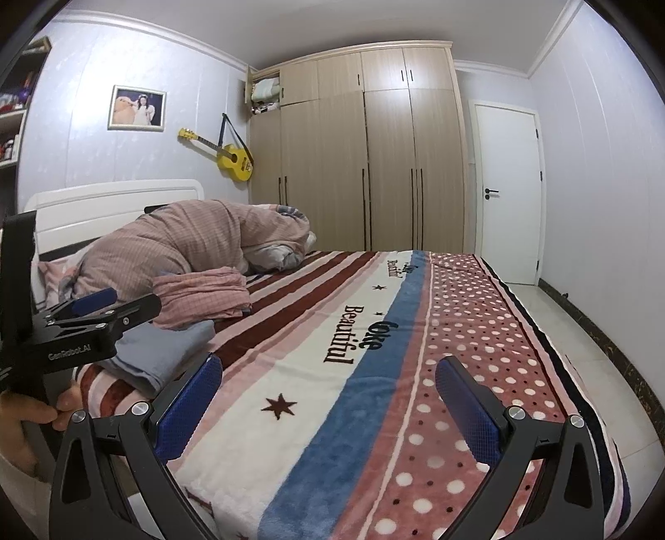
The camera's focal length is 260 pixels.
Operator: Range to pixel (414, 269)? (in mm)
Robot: 1073 millimetres.
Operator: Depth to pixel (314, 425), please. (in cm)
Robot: Depth: 30.6 centimetres.
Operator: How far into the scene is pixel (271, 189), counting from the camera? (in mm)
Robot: Roughly 2464 millimetres from the viewpoint.
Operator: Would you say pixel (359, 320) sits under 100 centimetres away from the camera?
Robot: Yes
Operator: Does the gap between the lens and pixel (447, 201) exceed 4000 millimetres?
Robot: No
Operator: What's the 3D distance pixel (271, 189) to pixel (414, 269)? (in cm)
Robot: About 190.4 centimetres apart.
